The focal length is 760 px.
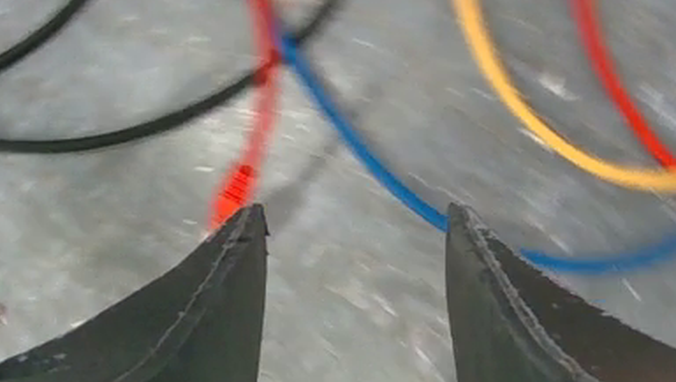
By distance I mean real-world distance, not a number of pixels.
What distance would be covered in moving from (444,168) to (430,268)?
0.04m

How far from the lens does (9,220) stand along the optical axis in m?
0.38

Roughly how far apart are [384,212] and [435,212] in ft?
0.09

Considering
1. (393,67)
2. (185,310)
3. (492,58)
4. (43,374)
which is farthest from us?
(393,67)

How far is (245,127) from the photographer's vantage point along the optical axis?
1.183 ft

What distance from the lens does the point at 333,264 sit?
350mm

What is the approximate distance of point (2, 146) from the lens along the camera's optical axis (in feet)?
1.26

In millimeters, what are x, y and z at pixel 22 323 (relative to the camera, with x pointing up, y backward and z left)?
(-64, -381, 154)

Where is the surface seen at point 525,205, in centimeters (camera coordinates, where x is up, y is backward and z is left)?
(-0.6, -33.4, -8.3)

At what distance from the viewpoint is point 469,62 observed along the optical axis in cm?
34.0

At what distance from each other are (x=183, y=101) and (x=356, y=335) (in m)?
0.14

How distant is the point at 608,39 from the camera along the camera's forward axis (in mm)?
328

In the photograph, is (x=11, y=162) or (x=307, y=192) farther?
(x=11, y=162)

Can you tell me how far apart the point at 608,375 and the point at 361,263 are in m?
0.28

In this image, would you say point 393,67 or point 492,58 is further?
point 393,67

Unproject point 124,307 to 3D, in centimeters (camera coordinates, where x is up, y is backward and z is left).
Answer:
(-1.4, -9.5, 2.6)

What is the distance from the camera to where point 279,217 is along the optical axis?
14.02 inches

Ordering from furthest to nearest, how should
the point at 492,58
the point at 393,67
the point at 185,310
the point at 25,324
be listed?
the point at 25,324 → the point at 393,67 → the point at 492,58 → the point at 185,310

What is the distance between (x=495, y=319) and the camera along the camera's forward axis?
0.299ft

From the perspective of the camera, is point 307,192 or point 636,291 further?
point 307,192

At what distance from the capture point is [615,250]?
12.82 inches

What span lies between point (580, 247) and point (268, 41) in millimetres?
170

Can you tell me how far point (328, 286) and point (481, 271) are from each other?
9.75 inches
